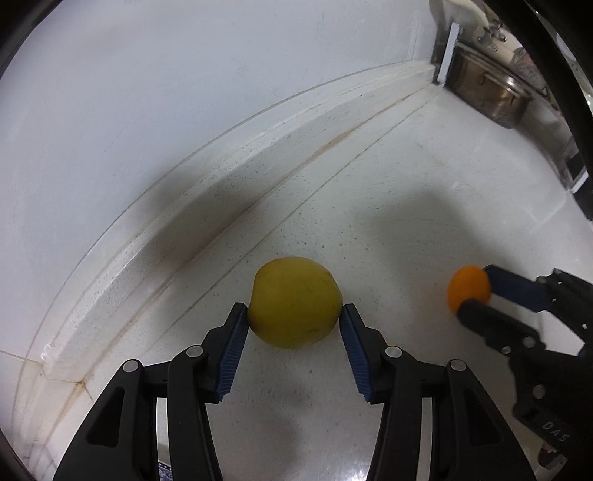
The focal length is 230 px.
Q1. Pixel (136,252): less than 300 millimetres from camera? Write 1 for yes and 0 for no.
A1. 1

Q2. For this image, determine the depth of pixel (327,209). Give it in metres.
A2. It's 0.172 metres away.

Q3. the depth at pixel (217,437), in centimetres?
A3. Maybe 10.2 centimetres.

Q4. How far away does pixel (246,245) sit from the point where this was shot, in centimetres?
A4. Somewhere near 16.1 centimetres.

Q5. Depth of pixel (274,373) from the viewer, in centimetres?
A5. Its depth is about 12.2 centimetres.

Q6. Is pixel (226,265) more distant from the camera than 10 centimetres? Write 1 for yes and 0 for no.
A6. 1

